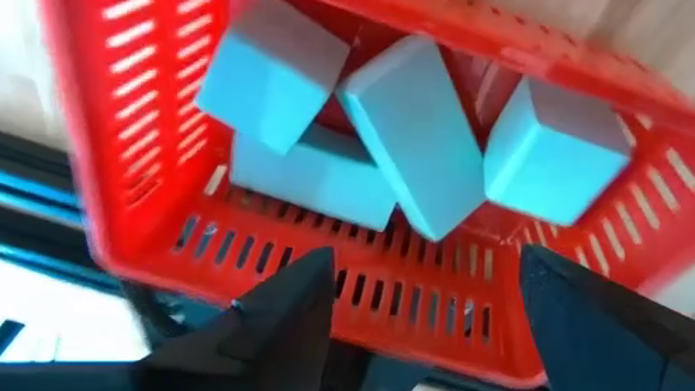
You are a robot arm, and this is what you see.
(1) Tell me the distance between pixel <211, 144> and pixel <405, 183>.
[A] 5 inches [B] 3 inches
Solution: [B] 3 inches
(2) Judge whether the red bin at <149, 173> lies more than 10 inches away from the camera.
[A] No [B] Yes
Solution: [A] No
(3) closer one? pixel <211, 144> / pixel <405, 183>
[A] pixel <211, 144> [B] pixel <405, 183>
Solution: [B] pixel <405, 183>
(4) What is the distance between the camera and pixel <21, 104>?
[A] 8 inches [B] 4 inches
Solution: [A] 8 inches
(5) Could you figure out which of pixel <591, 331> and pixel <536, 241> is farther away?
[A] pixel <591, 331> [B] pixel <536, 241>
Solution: [B] pixel <536, 241>
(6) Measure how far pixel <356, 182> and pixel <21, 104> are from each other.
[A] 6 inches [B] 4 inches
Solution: [A] 6 inches
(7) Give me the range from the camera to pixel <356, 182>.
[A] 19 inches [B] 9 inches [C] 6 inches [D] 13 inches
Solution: [C] 6 inches
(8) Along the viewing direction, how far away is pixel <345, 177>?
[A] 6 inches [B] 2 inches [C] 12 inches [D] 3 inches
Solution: [A] 6 inches
